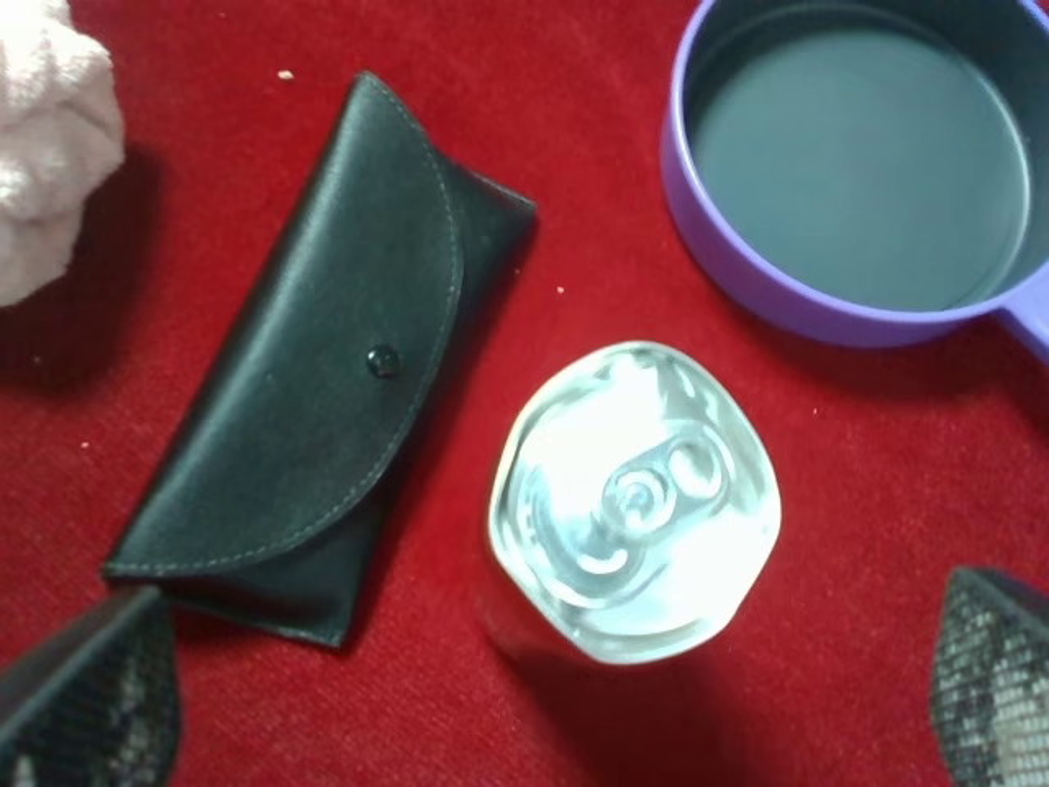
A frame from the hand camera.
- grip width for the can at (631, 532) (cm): 5.2
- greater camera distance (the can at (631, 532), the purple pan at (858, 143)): purple pan
